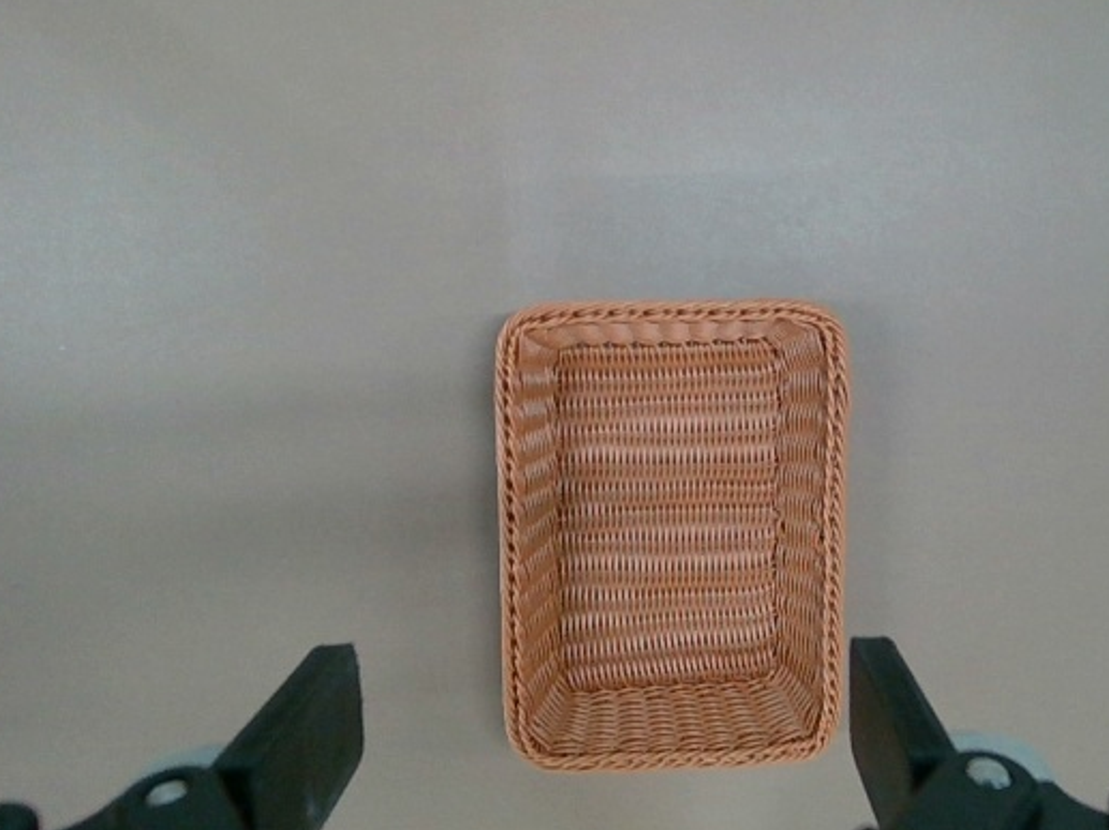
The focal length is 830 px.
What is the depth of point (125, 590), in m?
0.63
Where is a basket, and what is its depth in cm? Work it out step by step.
Location: (672, 434)
Edges: (670, 304), (676, 767)
Span in the image = √((676 − 670)² + (767 − 304)²) = 463 px
Real span ≈ 34.0 cm
Depth = focal length × real span ÷ span in the image = 830 × 34.0 ÷ 463 = 61.0 cm
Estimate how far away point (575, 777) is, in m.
0.66
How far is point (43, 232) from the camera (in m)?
0.60
